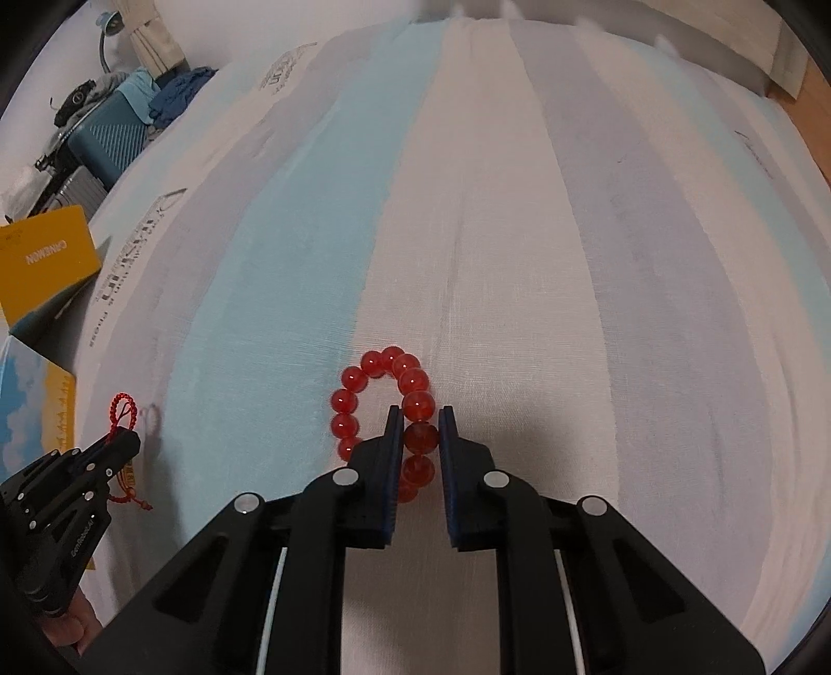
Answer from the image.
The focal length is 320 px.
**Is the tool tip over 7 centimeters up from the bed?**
Nope

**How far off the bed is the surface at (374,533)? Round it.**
About 9 centimeters

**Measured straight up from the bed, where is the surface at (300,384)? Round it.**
About 0 centimeters

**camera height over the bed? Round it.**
About 16 centimeters

